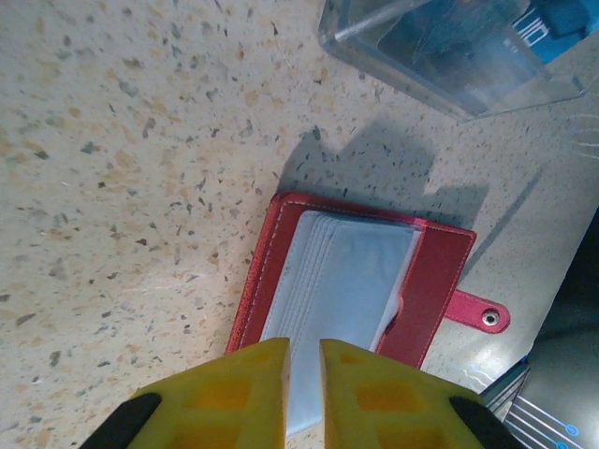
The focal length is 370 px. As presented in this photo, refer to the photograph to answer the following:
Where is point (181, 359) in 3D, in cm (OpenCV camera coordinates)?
(-3.8, 4.4, 11.7)

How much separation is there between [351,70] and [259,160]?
45 mm

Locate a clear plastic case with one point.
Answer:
(449, 51)

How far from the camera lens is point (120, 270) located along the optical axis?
3.69 inches

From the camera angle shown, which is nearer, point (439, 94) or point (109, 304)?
point (109, 304)

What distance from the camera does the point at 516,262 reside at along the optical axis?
33.8cm

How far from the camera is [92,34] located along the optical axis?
72 mm

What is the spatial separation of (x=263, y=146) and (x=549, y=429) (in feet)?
2.481

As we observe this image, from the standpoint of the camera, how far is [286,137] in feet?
0.371

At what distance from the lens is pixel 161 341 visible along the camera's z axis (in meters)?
0.110

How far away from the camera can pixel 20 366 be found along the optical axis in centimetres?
8.6

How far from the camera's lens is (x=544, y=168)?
0.958 ft

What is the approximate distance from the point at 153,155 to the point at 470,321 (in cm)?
23.1

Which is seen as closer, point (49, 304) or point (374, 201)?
point (49, 304)

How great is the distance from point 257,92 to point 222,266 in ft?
0.175

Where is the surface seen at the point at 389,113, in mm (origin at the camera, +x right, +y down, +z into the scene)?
(35, -43, 141)

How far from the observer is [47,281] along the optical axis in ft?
0.273

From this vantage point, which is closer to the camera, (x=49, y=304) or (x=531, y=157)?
(x=49, y=304)
